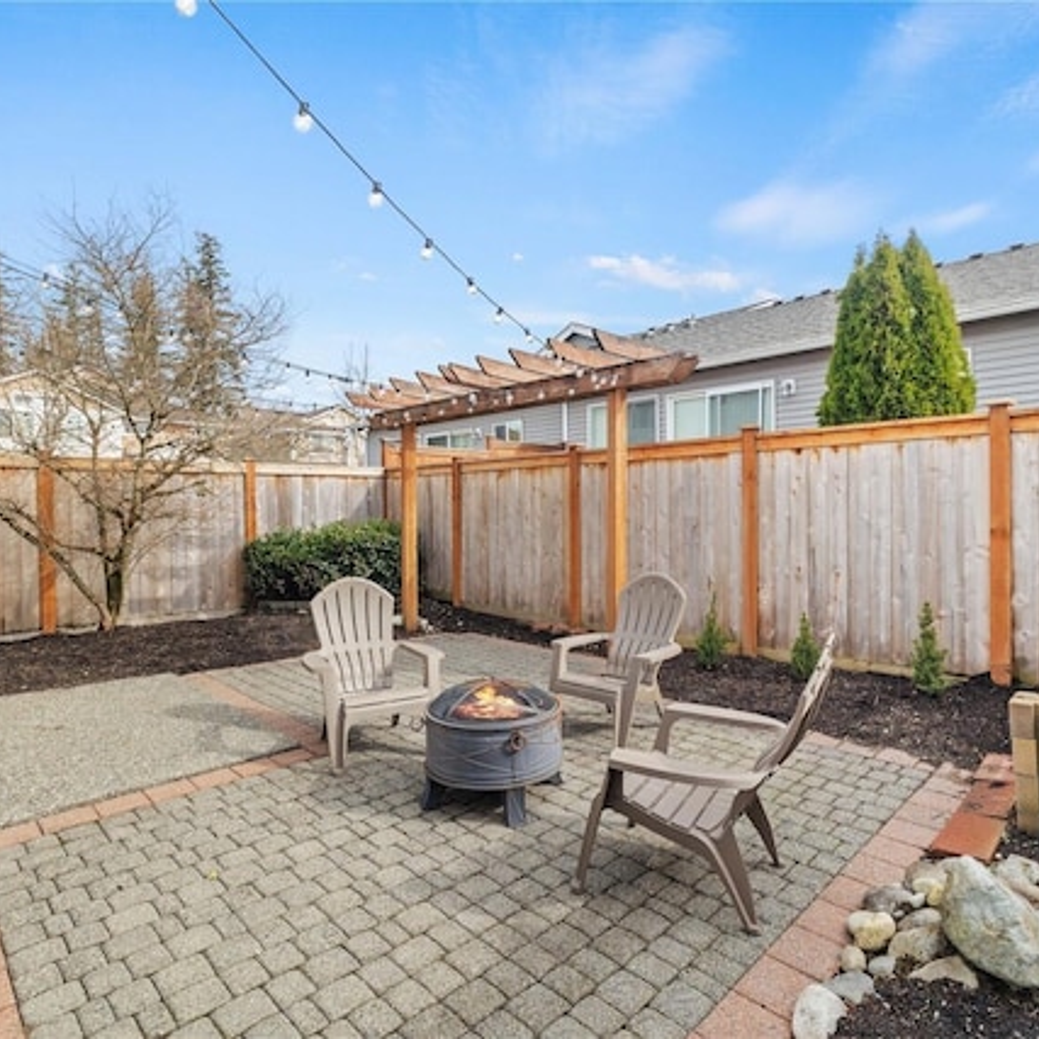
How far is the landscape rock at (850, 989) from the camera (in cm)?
196.0
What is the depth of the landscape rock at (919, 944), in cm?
208.8
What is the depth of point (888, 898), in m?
2.336
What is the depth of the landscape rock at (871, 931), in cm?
216.9
